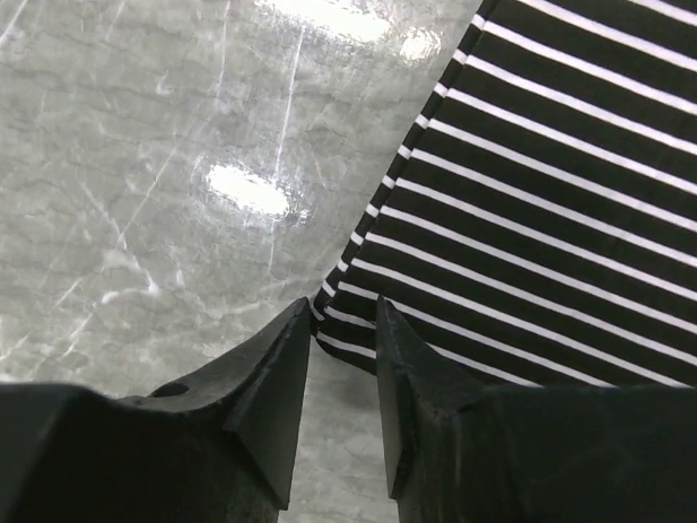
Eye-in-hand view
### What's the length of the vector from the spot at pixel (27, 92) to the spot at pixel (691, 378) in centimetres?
24

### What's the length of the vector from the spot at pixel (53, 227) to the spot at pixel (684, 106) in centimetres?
21

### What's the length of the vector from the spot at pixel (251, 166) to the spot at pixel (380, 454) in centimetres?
12

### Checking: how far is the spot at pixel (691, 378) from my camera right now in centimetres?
14

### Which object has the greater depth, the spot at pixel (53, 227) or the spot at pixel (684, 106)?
spot at pixel (53, 227)

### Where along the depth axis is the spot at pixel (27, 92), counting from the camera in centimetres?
15

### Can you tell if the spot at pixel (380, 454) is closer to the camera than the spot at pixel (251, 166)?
No.

